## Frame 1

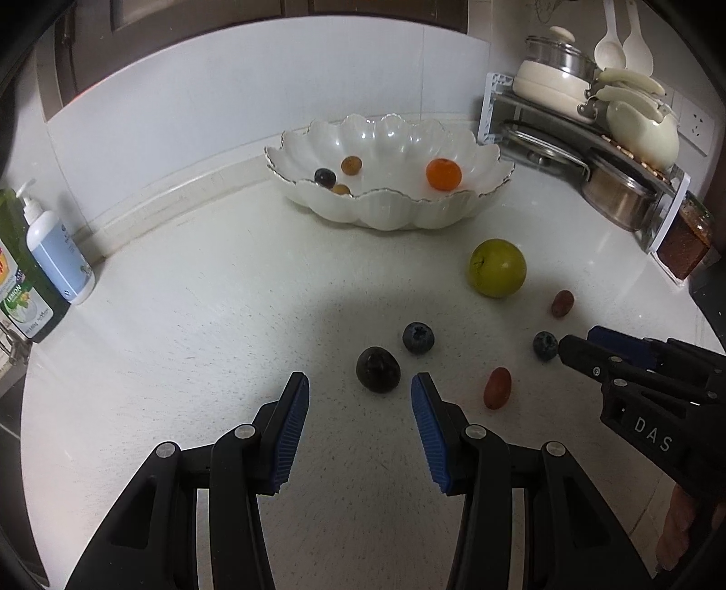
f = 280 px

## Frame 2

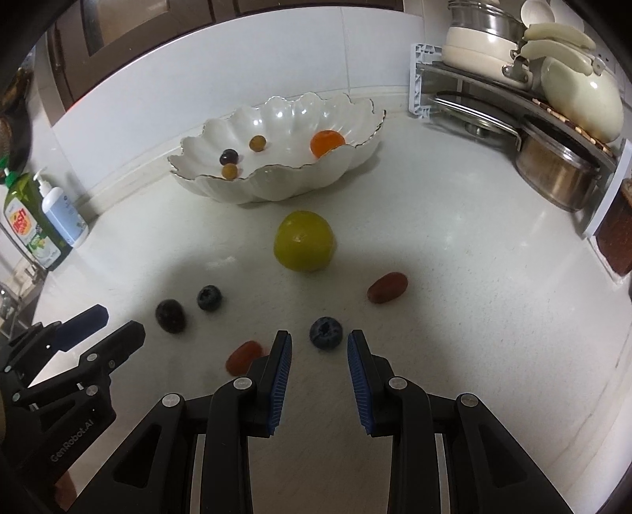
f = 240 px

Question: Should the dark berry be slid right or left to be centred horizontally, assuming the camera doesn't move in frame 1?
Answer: left

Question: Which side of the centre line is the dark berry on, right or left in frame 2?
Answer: left

